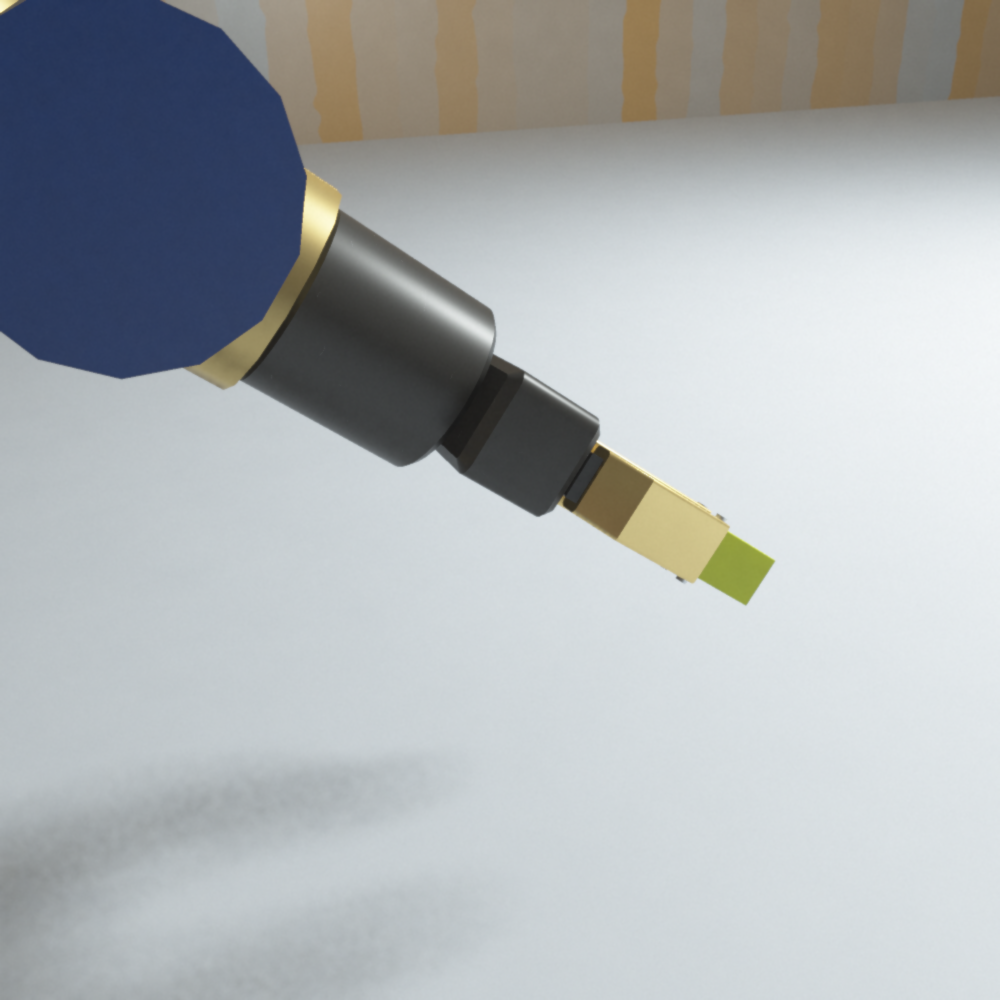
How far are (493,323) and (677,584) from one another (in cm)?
31.7

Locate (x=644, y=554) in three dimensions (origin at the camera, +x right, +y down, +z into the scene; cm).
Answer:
(5.2, 2.0, 36.7)

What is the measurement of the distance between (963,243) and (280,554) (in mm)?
1282

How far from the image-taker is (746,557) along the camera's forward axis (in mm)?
404

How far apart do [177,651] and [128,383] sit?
534 millimetres

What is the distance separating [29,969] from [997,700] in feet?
1.52

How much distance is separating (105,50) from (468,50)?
3218 millimetres

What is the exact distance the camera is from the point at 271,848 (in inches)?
17.45

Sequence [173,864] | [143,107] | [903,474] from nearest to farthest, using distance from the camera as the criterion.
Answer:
[143,107] → [173,864] → [903,474]

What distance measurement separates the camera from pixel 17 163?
10.57 inches

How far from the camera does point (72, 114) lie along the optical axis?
27.1 cm

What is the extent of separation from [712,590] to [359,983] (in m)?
0.34

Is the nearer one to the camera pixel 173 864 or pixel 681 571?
pixel 681 571

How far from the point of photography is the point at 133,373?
0.995 ft

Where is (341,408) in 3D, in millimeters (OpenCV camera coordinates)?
(-55, -32, 352)

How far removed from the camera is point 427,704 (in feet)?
1.75

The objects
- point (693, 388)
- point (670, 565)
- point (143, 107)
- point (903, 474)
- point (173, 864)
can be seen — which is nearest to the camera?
point (143, 107)

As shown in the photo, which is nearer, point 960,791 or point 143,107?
point 143,107

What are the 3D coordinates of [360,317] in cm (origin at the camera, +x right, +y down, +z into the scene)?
(-4.6, -6.0, 33.6)

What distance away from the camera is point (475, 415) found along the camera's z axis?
1.152ft

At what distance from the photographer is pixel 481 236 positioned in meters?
1.70

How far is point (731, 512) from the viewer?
0.73 meters

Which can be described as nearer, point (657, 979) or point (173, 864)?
point (657, 979)
